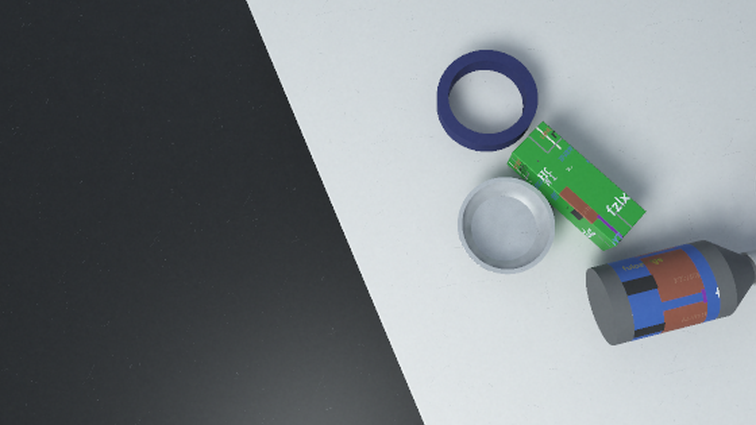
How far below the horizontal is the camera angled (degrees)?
approx. 79°
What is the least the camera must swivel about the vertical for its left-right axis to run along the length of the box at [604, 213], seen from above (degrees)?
approx. 45°
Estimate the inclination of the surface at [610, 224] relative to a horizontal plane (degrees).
approx. 0°
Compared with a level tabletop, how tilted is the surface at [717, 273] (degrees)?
approx. 7°
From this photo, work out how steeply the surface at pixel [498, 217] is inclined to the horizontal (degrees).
approx. 0°
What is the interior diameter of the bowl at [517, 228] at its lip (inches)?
approx. 3 inches
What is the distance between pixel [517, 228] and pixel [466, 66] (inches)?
approx. 7 inches
